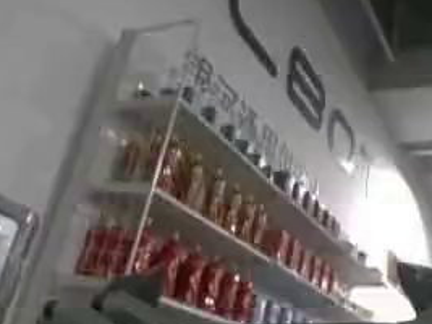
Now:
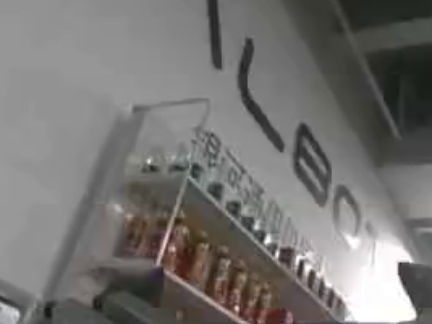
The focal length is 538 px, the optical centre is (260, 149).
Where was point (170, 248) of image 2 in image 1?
[165, 171]
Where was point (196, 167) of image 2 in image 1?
[188, 91]
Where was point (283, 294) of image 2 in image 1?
[279, 214]
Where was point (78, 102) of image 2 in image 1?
[65, 28]
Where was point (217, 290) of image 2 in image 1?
[213, 211]
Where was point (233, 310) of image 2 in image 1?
[230, 230]
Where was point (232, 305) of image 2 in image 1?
[228, 225]
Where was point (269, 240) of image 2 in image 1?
[263, 163]
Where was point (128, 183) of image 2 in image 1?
[120, 109]
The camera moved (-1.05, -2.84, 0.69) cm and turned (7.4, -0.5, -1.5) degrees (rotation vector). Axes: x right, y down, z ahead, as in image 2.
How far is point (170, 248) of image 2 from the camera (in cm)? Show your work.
Same point in image 1: (165, 171)
Lens distortion: small
Without the rotation = (165, 171) rotated by (-7.4, 0.5, 1.5) degrees = (167, 239)
Disparity in y = 239 - 248 = -9 px, too small to triangulate
Depth: about 183.9 cm
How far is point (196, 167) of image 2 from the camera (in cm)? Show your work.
Same point in image 1: (188, 91)
Lens distortion: small
Without the rotation = (188, 91) rotated by (-7.4, 0.5, 1.5) degrees = (194, 159)
Disparity in y = 159 - 167 = -8 px, too small to triangulate
Depth: about 186.7 cm
